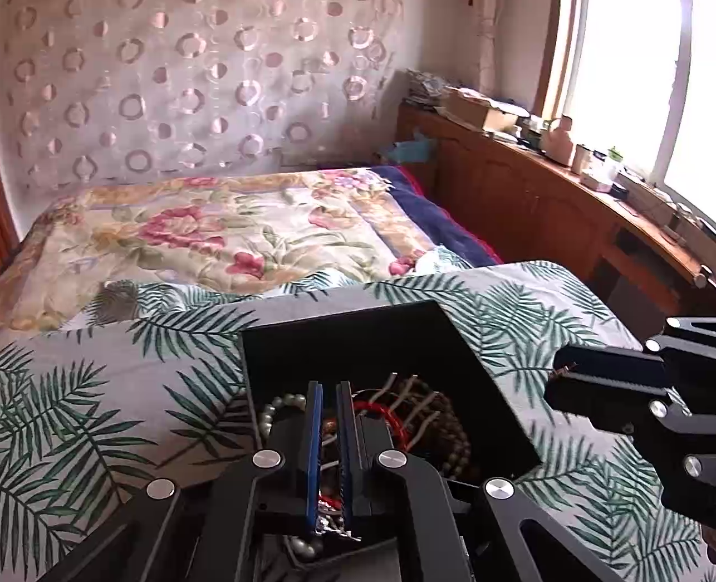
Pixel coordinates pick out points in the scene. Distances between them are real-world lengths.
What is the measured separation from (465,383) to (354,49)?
2.020 meters

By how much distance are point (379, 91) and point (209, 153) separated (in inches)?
42.58

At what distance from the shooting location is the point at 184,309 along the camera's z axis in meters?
0.588

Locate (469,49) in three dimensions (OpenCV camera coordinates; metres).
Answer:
(0.717, -1.496, 1.653)

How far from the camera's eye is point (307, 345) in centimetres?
19.5

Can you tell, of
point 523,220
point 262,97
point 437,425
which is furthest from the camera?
point 262,97

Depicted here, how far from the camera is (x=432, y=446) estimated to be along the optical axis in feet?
0.604

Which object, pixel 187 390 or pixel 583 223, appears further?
pixel 583 223

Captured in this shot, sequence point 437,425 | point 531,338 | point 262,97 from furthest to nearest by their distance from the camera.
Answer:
point 262,97 → point 531,338 → point 437,425

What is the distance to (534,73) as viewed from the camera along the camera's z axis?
145.2cm

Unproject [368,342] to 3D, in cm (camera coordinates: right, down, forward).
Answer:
(0.7, 3.2, 21.1)

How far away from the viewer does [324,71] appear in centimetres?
164.5

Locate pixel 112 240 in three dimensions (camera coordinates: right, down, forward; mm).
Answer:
(-689, -152, 782)

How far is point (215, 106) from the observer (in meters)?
1.533

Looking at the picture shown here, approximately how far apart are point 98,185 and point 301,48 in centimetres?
135.8

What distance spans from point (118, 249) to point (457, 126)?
162.7cm

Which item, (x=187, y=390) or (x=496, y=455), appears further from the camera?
(x=187, y=390)

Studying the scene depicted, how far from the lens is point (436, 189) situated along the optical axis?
1.862 meters

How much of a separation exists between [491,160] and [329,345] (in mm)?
1575

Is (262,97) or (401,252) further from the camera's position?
(262,97)

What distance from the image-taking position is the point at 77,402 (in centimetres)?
17.0

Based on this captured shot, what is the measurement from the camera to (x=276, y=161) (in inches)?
74.83

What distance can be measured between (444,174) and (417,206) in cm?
73.4
